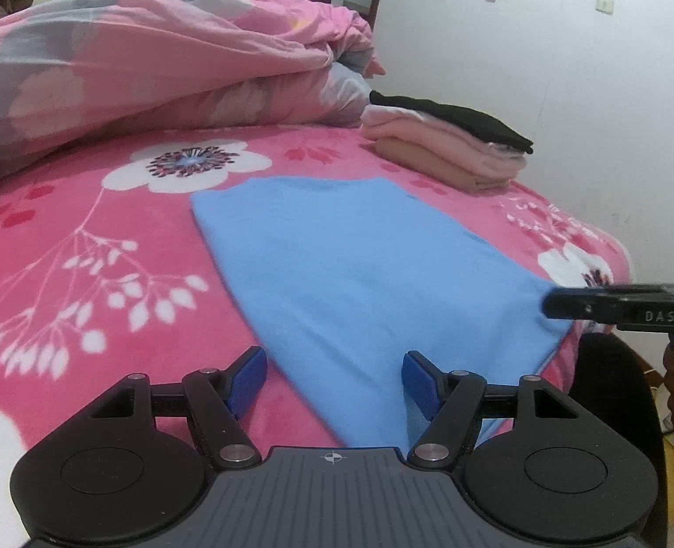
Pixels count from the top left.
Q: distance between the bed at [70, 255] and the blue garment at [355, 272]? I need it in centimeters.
22.3
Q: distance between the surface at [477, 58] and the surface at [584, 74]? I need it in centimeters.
54.5
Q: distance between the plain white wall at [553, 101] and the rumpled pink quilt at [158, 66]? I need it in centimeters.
142.3
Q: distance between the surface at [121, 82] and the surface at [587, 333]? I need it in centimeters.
65.4
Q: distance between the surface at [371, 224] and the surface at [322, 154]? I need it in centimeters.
31.1
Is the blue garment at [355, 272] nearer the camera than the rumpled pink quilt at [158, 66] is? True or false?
true
